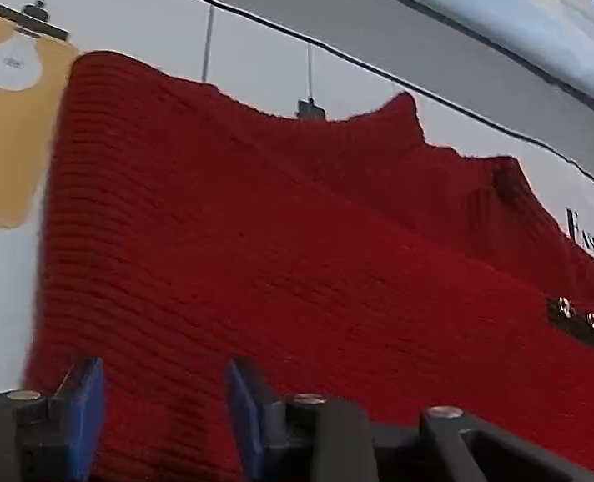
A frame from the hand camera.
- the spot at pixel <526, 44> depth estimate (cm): 54.3
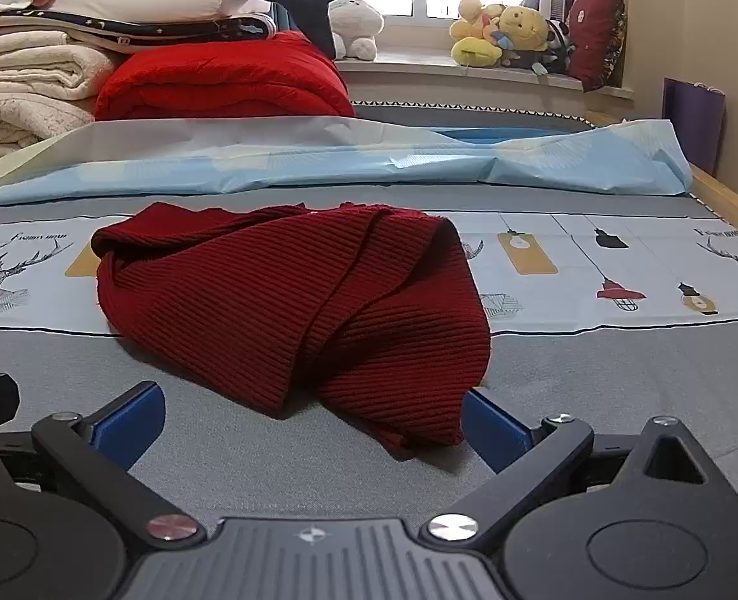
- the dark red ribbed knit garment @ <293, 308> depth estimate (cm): 38.9
